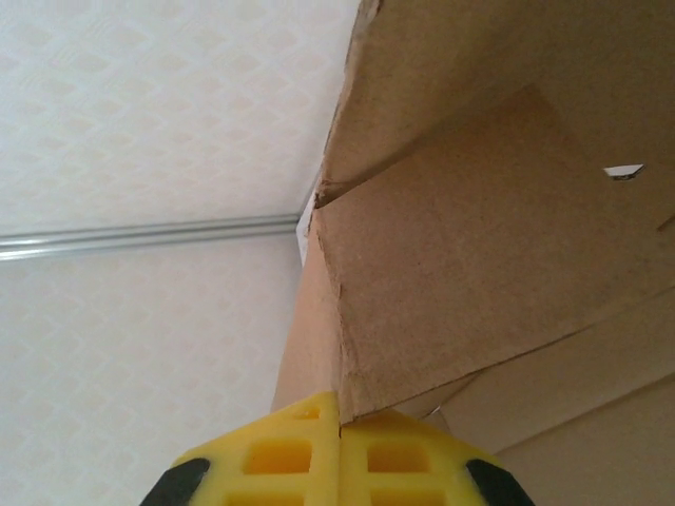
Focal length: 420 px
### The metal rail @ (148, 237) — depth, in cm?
It's about 76.3 cm away.

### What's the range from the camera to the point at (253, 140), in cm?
Close to 56.5 cm.

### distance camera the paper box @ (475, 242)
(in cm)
About 7.8 cm from the camera.

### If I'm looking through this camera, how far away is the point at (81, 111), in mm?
Around 438 mm.

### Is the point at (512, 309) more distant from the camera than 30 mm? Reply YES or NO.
YES

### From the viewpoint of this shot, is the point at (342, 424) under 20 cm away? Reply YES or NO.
YES

